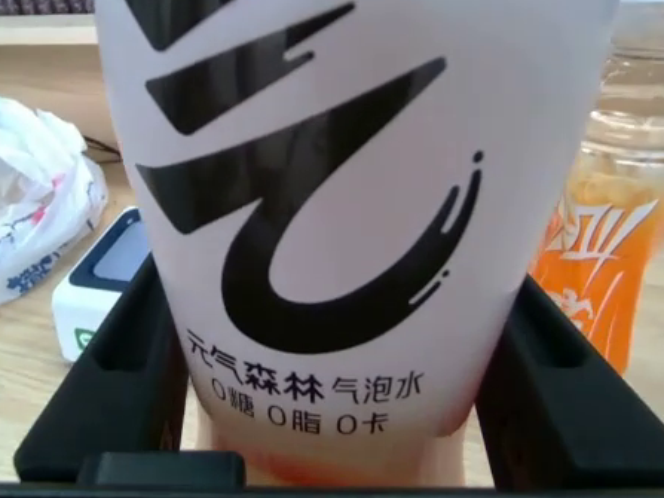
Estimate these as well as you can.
Tell me the distance from the camera to the point at (603,332).
Options: 27.0 cm | 45.5 cm

27.0 cm

For this image, is the point at (184,305) less than 10 cm away from the camera?
Options: No | Yes

Yes

Report the point-to-point distance between the point at (392,329) and the point at (603,332).
Options: 9.8 cm | 24.3 cm | 6.2 cm | 15.4 cm

24.3 cm

the depth at the point at (121,351)?
Options: 4.3 cm | 8.3 cm | 16.2 cm

8.3 cm

How far apart are the point at (121,351) and the point at (266,428) in real space, point to point?
Options: 1.5 cm | 2.9 cm | 11.0 cm | 5.7 cm

2.9 cm

What's the z-distance of the point at (266,428) from the camera?
Options: 8.2 cm | 16.1 cm

8.2 cm

How far into the scene is the point at (220,332), counting from the camera?
Options: 12.8 cm | 4.3 cm | 7.4 cm | 22.3 cm

7.4 cm

